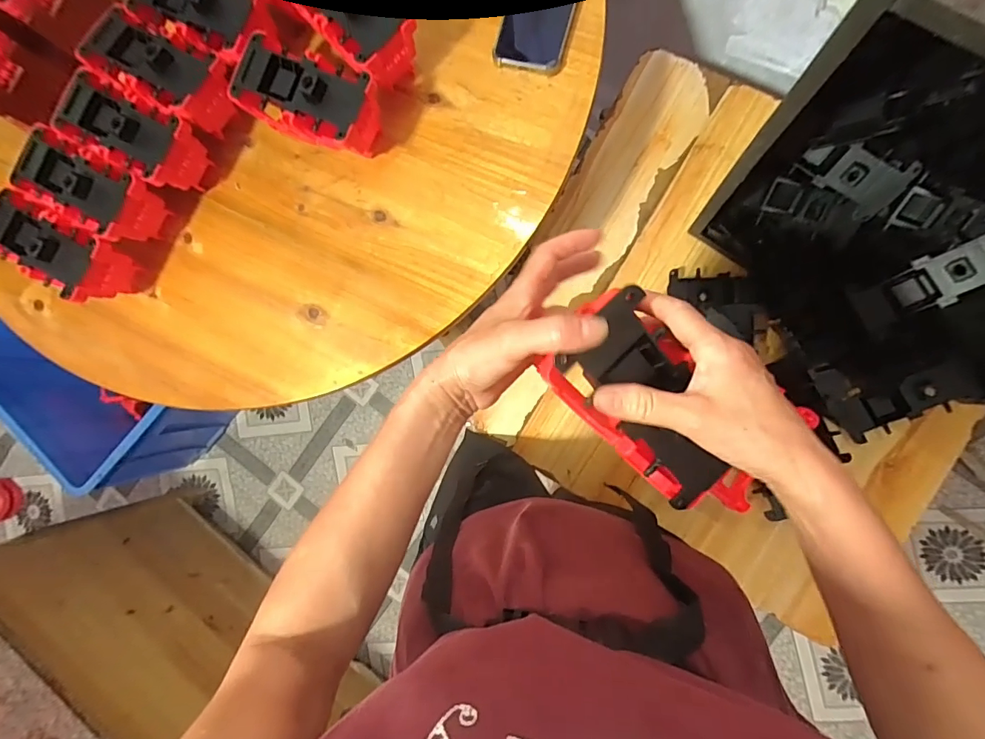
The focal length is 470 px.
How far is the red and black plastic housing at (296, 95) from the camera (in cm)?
54.0
